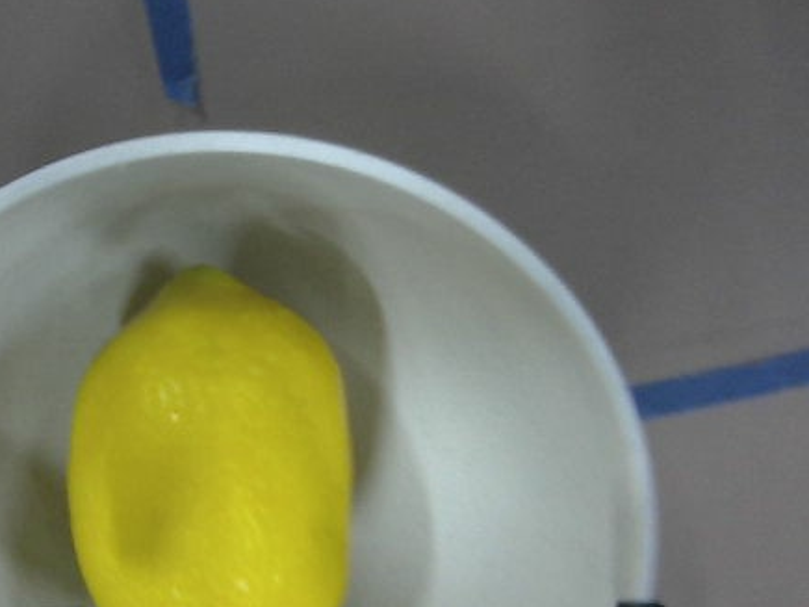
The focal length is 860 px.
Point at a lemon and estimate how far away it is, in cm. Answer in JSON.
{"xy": [210, 468], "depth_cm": 15.7}
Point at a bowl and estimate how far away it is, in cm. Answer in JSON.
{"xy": [503, 500], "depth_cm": 19.5}
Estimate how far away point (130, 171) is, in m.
0.14
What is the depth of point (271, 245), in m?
0.20
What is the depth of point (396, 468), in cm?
21.7
